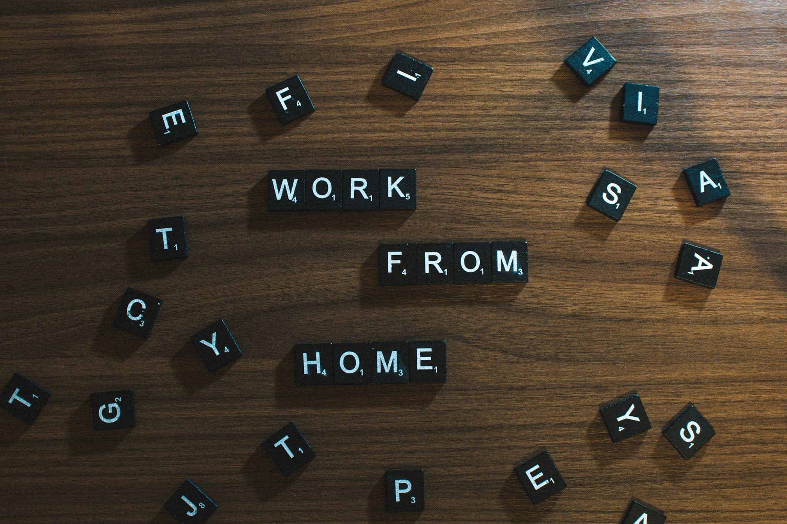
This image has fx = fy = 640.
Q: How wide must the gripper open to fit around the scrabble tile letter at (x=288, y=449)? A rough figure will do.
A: Maybe 2 cm.
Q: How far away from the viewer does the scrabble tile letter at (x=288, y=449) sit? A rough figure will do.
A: About 29 cm from the camera.
